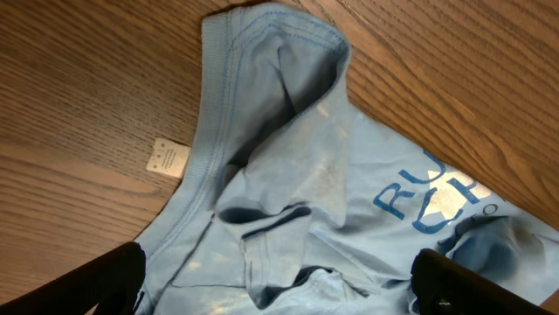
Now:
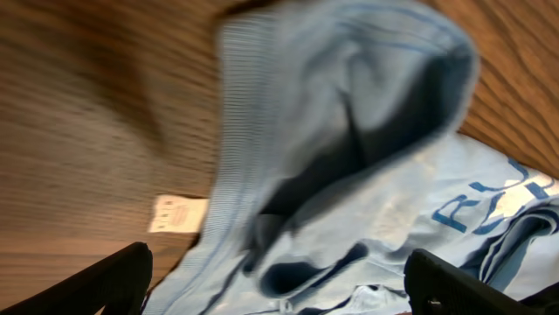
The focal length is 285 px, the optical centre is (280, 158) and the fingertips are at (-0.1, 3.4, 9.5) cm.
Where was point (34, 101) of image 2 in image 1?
[95, 54]
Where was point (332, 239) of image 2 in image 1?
[275, 181]
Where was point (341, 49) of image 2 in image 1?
[273, 41]
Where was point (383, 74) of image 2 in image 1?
[298, 58]
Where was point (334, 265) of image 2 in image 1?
[282, 215]
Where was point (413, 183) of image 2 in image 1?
[333, 143]
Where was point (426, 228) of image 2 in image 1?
[368, 211]
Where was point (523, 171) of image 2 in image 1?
[439, 164]
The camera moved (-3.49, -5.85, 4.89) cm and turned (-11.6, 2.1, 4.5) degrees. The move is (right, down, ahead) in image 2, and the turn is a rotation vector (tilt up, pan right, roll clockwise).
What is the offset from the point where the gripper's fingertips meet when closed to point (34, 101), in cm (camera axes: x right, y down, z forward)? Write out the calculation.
In image 1: (95, 54)
Lens distortion: small
With the camera's turn undone = (95, 54) rotated by (11.6, -2.1, -4.5) degrees = (49, -4)
Shift in y = -4 - 101 = -105 px
Pixels from centre = -4 - 158 = -162 px
Depth = (focal length * move down - pixels from centre * move ahead) / shift = (285 * (-5.85) - (-162) * 4.89) / (-105) = (-1667.25 - (-792.18)) / (-105) = -875.07 / (-105) = 8.3 cm
Right of the camera = (x - centre x) * depth / focal length = (34 - 280) * 8.3 / 285 = -7.2 cm
Down from the camera = (y - centre y) * depth / focal length = (101 - 158) * 8.3 / 285 = -1.7 cm
From the fingertips = (right, down, depth) - fingertips = (-7.2, -1.7, 8.3) - (-0.1, 3.4, 9.5) = (-7.1, -5.1, -1.2) cm
Between the fingers? no
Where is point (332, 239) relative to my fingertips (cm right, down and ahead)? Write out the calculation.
In image 1: (275, 181)
Lens distortion: small
With the camera's turn undone = (275, 181) rotated by (11.6, -2.1, -4.5) degrees = (264, 124)
Shift in y = 124 - 239 = -115 px
Pixels from centre = 124 - 158 = -34 px
Depth = (focal length * move down - pixels from centre * move ahead) / shift = (285 * (-5.85) - (-34) * 4.89) / (-115) = (-1667.25 - (-166.26)) / (-115) = -1500.99 / (-115) = 13.1 cm
Right of the camera = (x - centre x) * depth / focal length = (332 - 280) * 13.1 / 285 = 2.4 cm
Down from the camera = (y - centre y) * depth / focal length = (239 - 158) * 13.1 / 285 = 3.7 cm
From the fingertips = (right, down, depth) - fingertips = (2.4, 3.7, 13.1) - (-0.1, 3.4, 9.5) = (2.5, 0.3, 3.6) cm
Between the fingers? no
